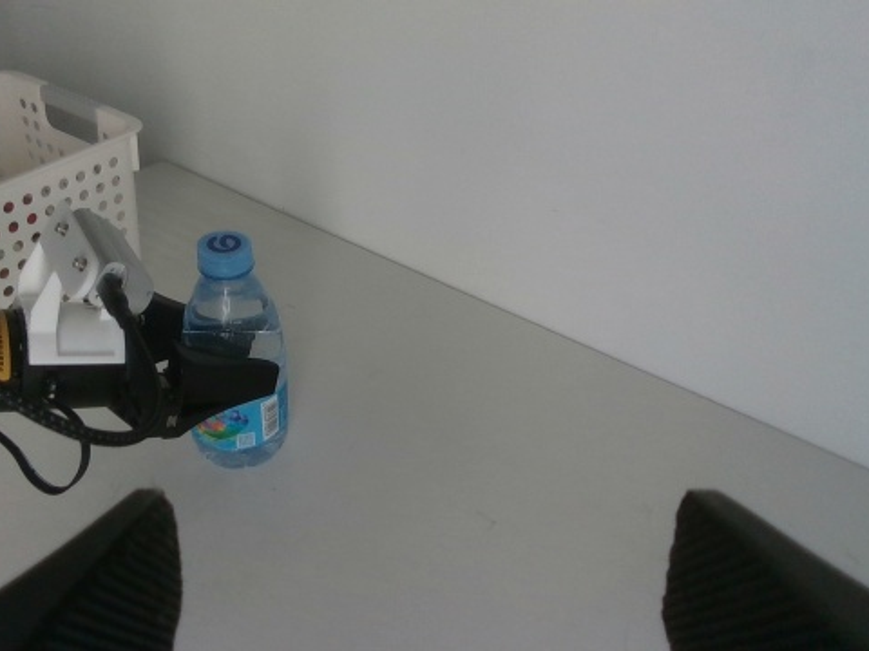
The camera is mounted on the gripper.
side offset the bottle at pixel <236, 344> = Left: 98 mm.
fingertips to the bottle at pixel <236, 344> along approach axis = 360 mm.
